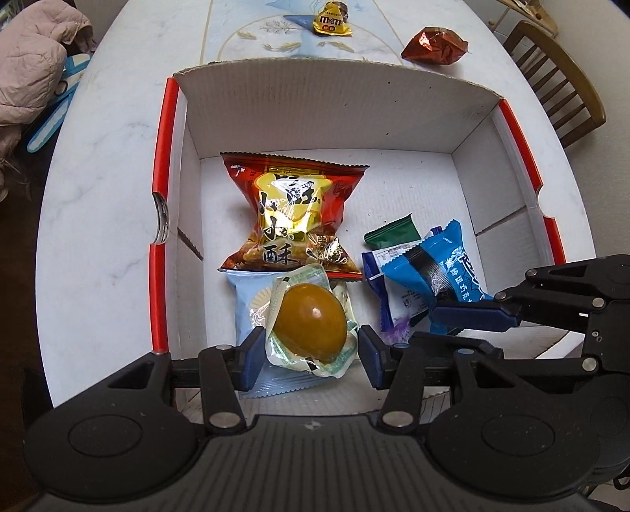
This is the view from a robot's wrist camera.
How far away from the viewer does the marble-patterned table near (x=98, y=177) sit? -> Roughly 23.7 cm from the viewpoint.
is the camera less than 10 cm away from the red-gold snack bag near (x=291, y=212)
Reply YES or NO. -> NO
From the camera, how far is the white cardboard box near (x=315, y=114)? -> I'd estimate 22.4 cm.
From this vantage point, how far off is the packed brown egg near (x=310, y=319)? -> Approximately 14.3 cm.
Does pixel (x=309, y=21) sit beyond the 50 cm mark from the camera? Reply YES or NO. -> NO
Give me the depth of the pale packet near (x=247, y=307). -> Roughly 18.4 cm from the viewpoint.
